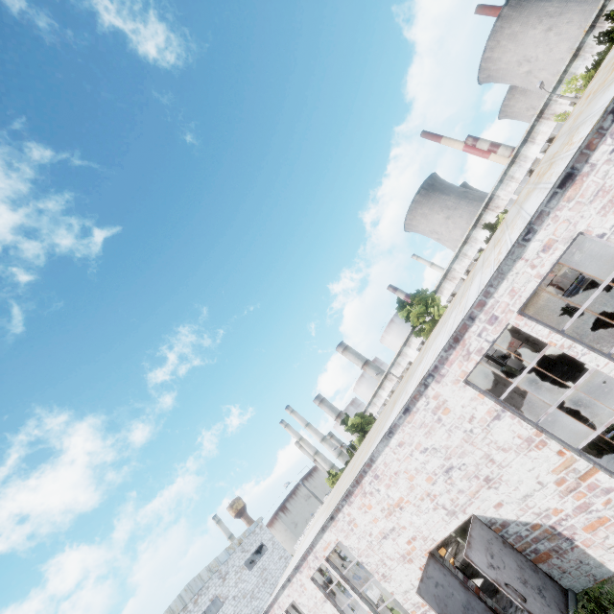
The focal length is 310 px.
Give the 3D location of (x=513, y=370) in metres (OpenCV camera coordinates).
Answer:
(11.31, 3.49, 16.80)

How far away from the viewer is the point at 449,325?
8.16 m

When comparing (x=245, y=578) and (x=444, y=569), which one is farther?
(x=245, y=578)

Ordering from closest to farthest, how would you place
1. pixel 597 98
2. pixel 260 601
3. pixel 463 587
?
1. pixel 597 98
2. pixel 463 587
3. pixel 260 601

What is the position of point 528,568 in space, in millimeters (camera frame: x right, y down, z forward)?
(5082, 6008, 7055)

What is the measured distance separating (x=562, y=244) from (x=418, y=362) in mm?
6481

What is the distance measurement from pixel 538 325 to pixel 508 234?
2276 millimetres

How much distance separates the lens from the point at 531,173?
42969 mm

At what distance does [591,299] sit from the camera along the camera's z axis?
5.47 metres

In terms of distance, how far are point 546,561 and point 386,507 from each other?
154 inches

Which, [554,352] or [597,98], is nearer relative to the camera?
[597,98]

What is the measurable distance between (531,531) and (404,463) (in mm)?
2989

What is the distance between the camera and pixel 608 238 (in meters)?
5.05

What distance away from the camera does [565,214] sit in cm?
529

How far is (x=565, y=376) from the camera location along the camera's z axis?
1427 centimetres

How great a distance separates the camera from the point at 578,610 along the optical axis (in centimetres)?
596

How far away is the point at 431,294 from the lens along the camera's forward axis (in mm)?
23625

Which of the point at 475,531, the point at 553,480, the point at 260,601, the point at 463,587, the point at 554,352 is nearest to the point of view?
the point at 553,480

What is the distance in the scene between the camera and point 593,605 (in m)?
6.05

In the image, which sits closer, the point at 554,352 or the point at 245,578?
the point at 554,352

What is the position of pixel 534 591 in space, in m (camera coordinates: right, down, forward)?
(4.96, 6.19, 6.68)

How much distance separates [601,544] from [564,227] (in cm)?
647

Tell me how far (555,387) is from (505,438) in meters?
9.27
